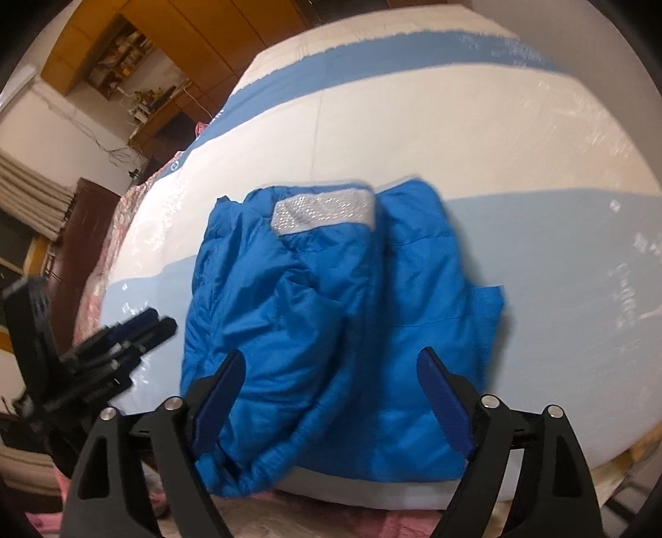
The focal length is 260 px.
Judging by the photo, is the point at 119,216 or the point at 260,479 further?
the point at 119,216

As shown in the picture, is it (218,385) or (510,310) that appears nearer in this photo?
(218,385)

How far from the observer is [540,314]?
0.616 feet

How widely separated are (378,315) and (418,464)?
124 millimetres

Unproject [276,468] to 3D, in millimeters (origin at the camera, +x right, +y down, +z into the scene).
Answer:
(-39, 137, 146)

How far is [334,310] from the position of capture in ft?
0.54

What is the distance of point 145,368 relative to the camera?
37.7cm

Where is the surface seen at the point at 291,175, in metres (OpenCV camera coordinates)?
(-0.061, -0.165, 0.369)

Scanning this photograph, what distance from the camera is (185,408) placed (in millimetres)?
69

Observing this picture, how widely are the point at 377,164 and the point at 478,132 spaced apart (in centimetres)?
16.7

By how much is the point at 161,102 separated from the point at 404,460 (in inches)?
123.81

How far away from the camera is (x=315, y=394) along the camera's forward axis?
6.27 inches

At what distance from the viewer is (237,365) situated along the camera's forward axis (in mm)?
103

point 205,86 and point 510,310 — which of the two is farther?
point 205,86

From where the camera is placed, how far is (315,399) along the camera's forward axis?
160mm

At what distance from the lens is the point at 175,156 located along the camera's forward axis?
142.2 centimetres

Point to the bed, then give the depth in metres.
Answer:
(517, 145), 0.247 metres
